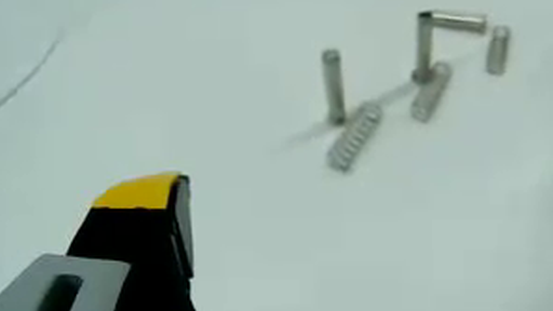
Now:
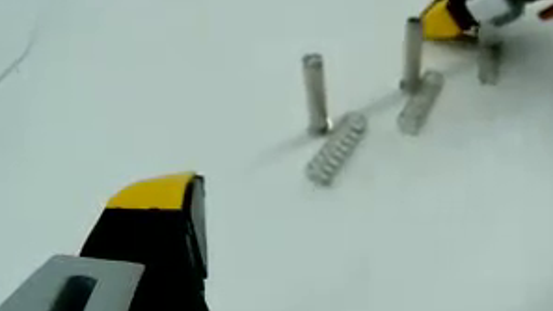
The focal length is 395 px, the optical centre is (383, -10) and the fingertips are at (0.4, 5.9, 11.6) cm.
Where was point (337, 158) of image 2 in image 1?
[354, 146]
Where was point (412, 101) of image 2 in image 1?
[423, 91]
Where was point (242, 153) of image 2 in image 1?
[261, 144]
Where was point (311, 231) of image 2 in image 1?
[331, 215]
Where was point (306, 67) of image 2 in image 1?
[324, 62]
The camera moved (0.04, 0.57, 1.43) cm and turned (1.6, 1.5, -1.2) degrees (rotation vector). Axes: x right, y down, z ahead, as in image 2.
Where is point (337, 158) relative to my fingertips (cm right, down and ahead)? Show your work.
Same point in image 1: (354, 146)
Lens distortion: too large to triangulate
Depth ≈ 22.1 cm
Right of the camera ≈ -2.8 cm
Down from the camera ≈ 10.1 cm
Offset = (right, down, depth) - fingertips = (-2.8, 10.1, 22.1) - (0.4, 5.9, 11.6) = (-3.2, 4.2, 10.5) cm
Is that point where the fingertips would close? no
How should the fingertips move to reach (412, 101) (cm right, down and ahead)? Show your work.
Same point in image 1: (423, 91)
Lens distortion: small
With the camera's turn undone = (423, 91) rotated by (-1.6, -1.5, 1.2) degrees = (411, 103)
Disparity in y = 103 - 101 = 2 px, too small to triangulate
Depth ≈ 26.3 cm
Right of the camera ≈ 2.0 cm
Down from the camera ≈ 7.6 cm
Offset = (right, down, depth) - fingertips = (2.0, 7.6, 26.3) - (0.4, 5.9, 11.6) = (1.6, 1.7, 14.7) cm
Is that point where the fingertips would close? no
